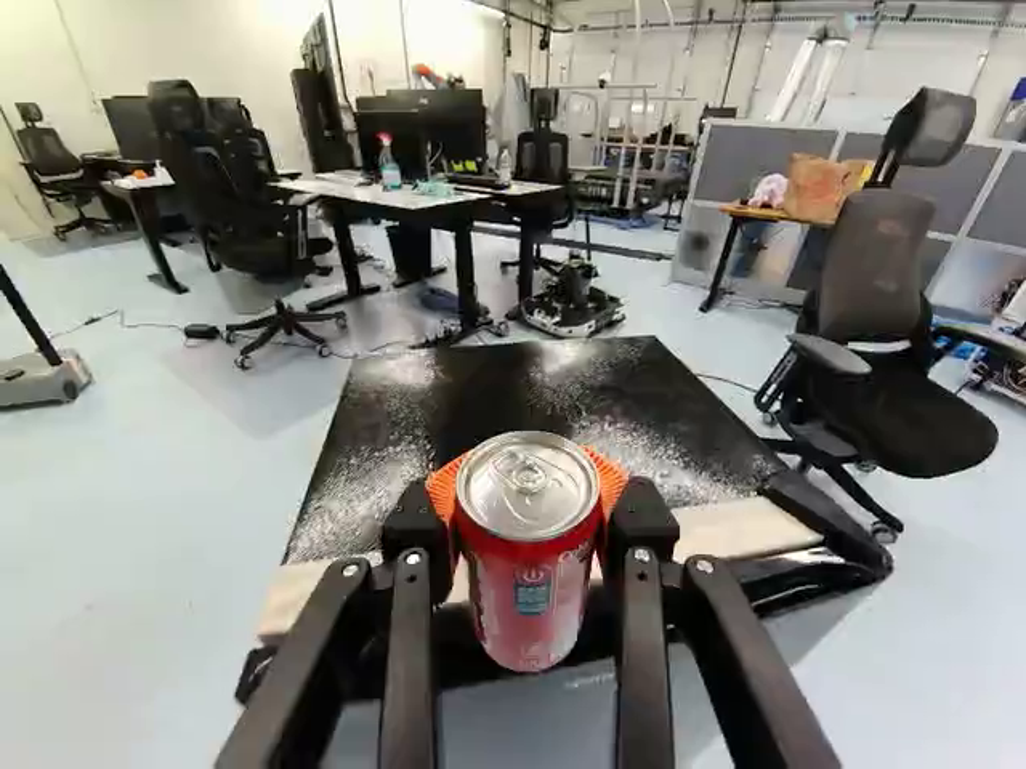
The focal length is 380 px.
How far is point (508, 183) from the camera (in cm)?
223.8
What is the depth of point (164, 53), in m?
3.998
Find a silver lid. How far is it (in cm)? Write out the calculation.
Position in the image: (536, 489)
Edge pixels: (457, 486), (598, 486)
Size in pixels = 598 − 457 = 141 px
Physical size ≈ 5.5 cm
Depth = focal length × physical size / size in pixels = 380 × 5.5 / 141 = 14.8 cm
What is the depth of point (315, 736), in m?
0.090
